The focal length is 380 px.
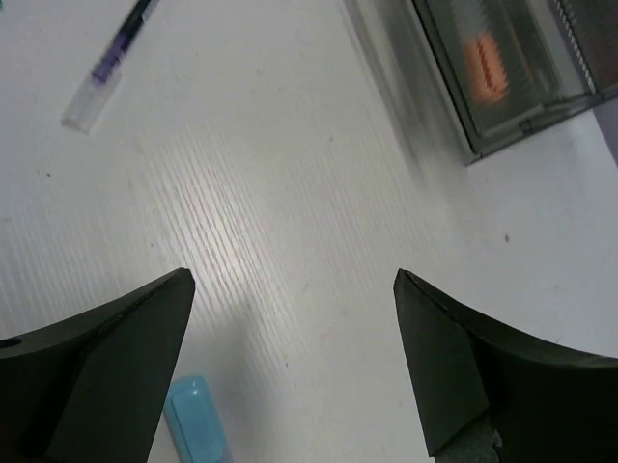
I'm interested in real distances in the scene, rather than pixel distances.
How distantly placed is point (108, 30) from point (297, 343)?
0.231 meters

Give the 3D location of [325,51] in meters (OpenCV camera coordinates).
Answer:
(0.013, -0.147, 0.298)

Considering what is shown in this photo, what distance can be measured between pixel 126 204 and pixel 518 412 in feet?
0.709

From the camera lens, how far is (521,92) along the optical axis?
0.263 meters

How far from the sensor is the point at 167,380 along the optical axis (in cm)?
12.6

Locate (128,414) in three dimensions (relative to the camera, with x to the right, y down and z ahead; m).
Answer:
(-0.047, 0.047, 0.098)

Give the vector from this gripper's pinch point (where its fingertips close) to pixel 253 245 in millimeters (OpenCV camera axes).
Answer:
(-30, -11, 95)

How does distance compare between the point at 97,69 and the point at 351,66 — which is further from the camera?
the point at 351,66

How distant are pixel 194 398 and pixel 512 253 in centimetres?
28.9

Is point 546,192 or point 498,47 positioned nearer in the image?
point 498,47

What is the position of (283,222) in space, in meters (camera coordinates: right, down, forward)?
(-0.018, -0.010, 0.256)

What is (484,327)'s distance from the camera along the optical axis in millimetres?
90

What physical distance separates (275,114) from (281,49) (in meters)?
0.055

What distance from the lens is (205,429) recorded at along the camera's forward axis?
20.7cm

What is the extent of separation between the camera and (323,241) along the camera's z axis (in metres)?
0.266

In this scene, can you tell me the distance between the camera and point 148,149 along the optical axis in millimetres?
230

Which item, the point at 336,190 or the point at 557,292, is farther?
the point at 557,292

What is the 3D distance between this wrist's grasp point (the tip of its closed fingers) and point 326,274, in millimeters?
114

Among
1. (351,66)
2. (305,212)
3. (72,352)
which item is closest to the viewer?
(72,352)

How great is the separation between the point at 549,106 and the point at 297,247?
19.6cm

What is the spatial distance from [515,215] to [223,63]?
285 mm

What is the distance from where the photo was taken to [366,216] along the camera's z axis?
0.932 ft

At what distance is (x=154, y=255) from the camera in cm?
22.0

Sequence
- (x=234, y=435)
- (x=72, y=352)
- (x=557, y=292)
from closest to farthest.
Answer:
(x=72, y=352)
(x=234, y=435)
(x=557, y=292)

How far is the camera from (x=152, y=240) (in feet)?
0.725

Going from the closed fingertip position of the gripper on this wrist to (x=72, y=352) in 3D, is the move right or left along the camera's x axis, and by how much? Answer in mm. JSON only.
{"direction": "left", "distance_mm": 41}

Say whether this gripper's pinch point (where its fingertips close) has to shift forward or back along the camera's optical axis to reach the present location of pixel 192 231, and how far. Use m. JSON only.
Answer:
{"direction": "forward", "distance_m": 0.082}
